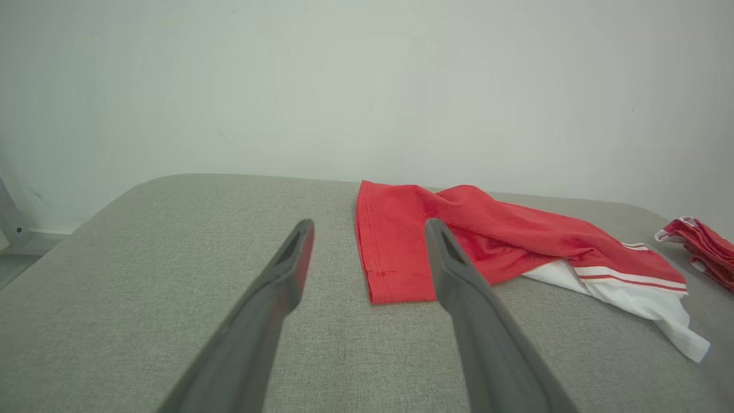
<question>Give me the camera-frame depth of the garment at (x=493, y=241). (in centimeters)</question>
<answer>30.8</answer>
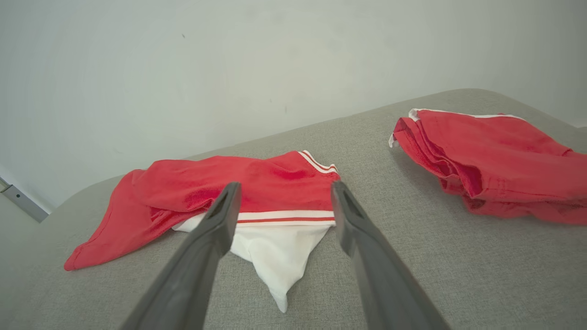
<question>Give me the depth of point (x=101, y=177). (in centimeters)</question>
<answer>76.7</answer>
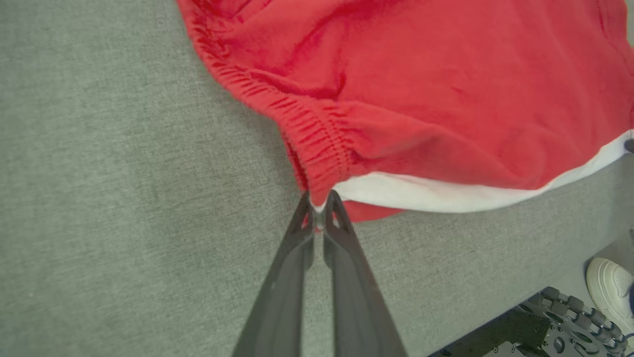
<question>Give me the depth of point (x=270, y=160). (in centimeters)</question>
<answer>11.2</answer>
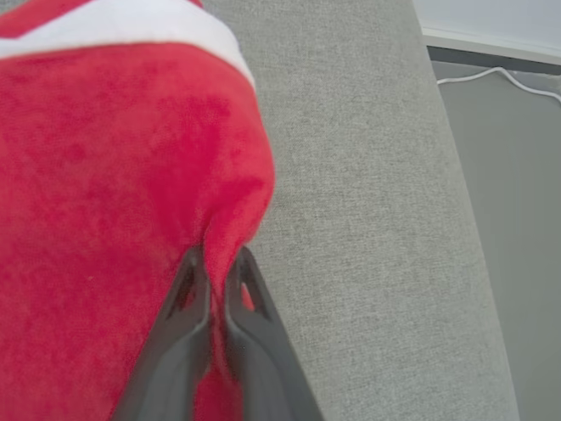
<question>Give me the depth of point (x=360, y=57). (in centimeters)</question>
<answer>26.0</answer>
